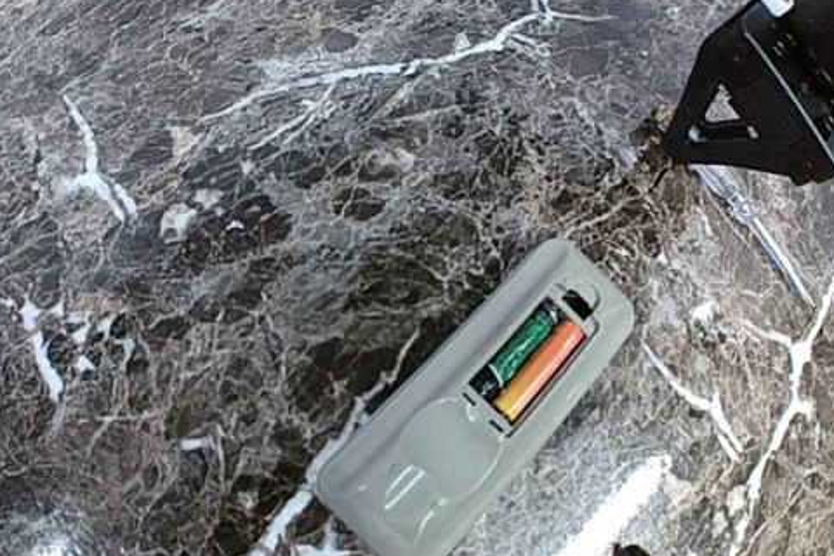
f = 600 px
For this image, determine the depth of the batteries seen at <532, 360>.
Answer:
The distance from the camera to the batteries seen at <532, 360> is 200 mm.
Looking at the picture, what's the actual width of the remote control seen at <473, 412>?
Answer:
Width-wise, the remote control seen at <473, 412> comes in at 48 mm.
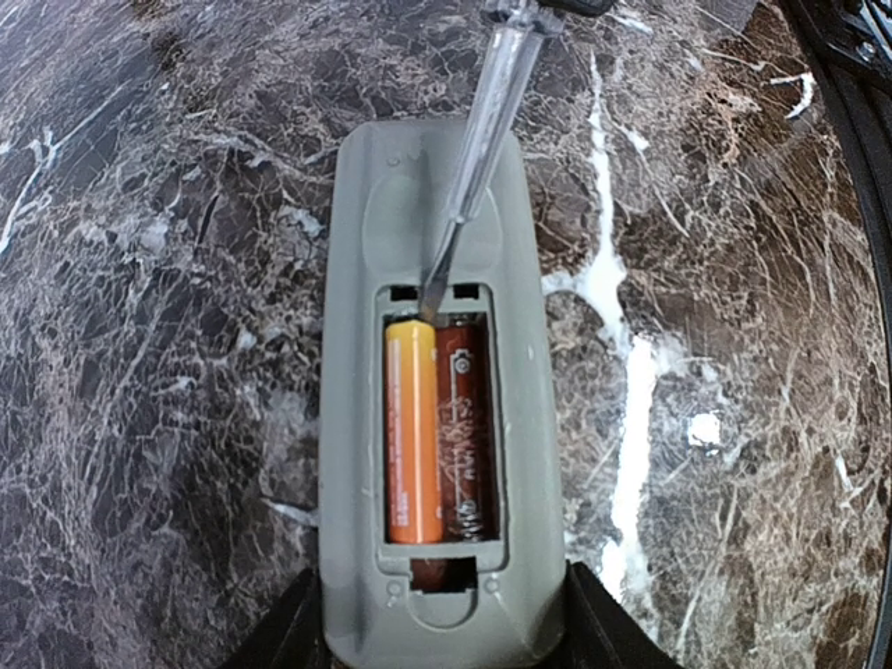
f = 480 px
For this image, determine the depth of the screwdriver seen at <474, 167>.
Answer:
The distance from the camera to the screwdriver seen at <474, 167> is 79 mm.
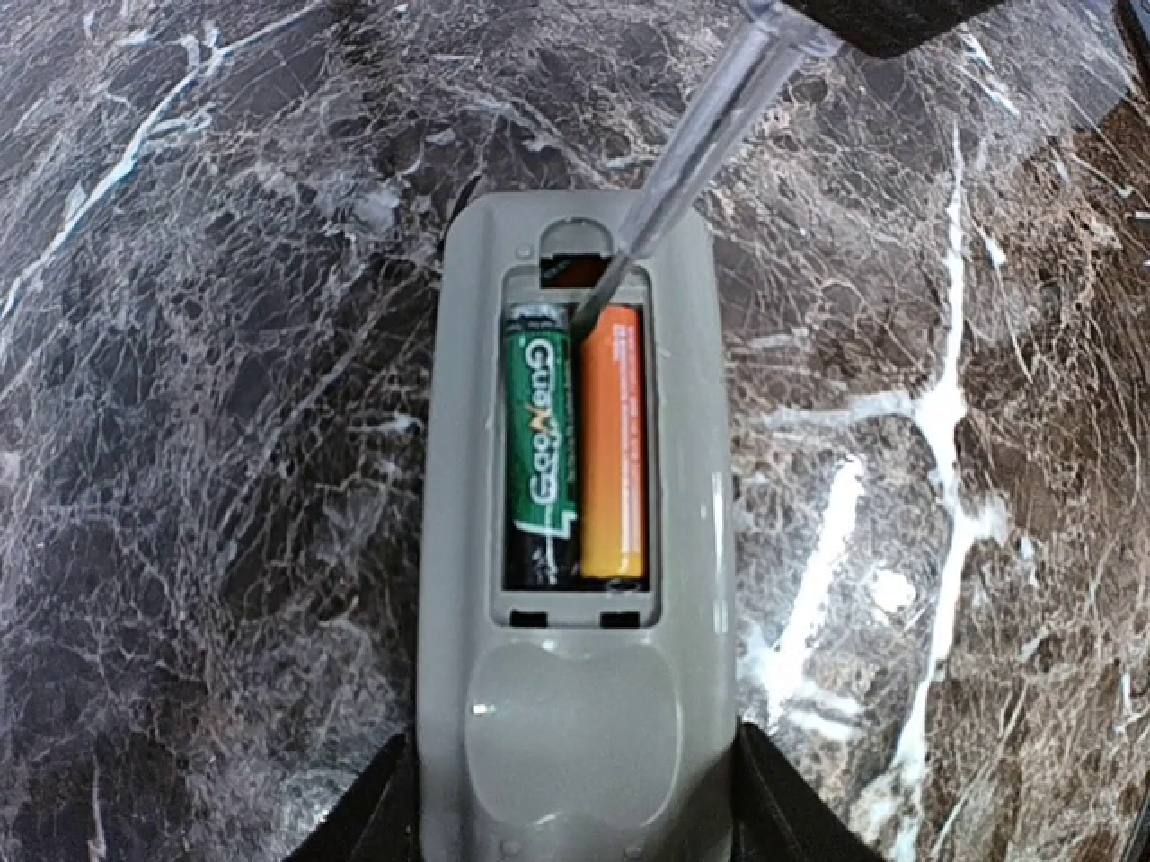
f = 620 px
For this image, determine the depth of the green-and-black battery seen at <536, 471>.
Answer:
The distance from the camera to the green-and-black battery seen at <536, 471> is 89 mm.
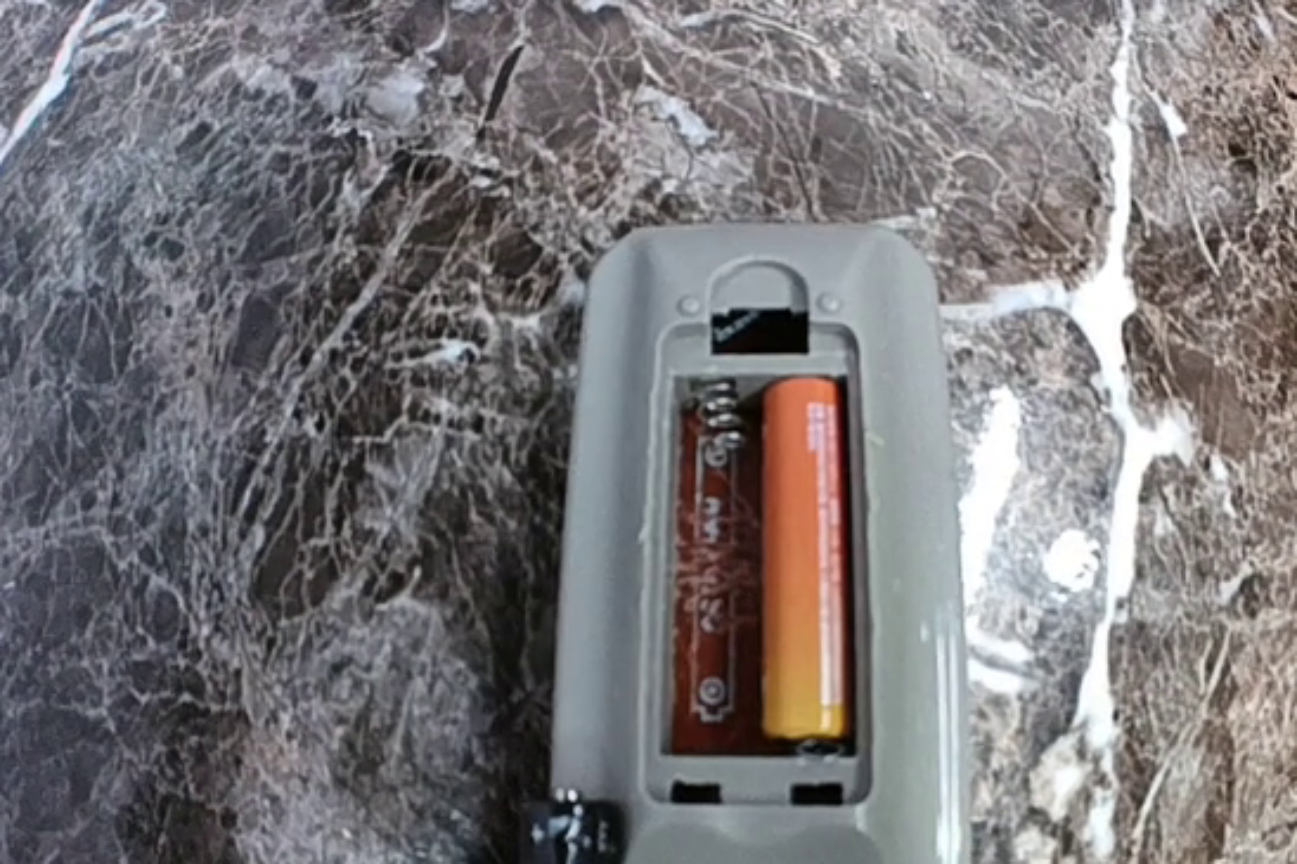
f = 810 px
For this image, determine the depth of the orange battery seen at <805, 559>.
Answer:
The distance from the camera to the orange battery seen at <805, 559> is 83 mm.
